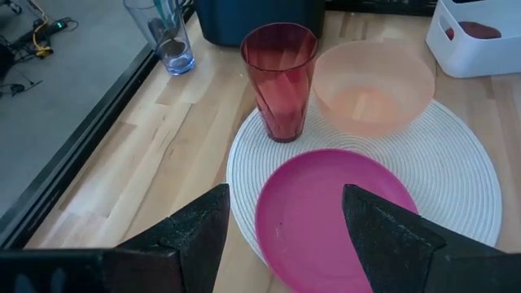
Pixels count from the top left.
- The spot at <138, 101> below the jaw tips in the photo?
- No.
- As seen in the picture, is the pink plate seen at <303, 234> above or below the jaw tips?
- Below.
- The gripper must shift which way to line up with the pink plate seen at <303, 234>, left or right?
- Right.
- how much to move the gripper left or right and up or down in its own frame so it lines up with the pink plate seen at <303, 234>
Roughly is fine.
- 40 mm to the right / 159 mm down.
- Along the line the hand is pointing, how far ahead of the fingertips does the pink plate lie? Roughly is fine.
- 178 mm.
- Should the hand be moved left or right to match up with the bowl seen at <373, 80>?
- Right.
